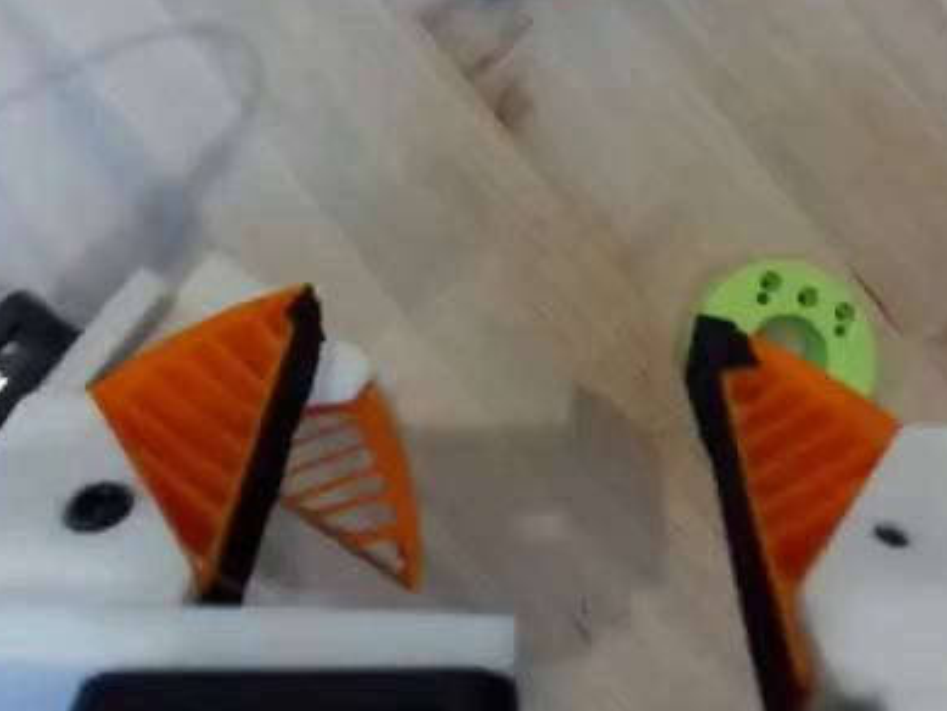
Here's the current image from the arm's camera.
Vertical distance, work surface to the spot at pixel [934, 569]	12 inches
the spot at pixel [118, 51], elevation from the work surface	0 inches
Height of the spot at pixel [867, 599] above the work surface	12 inches
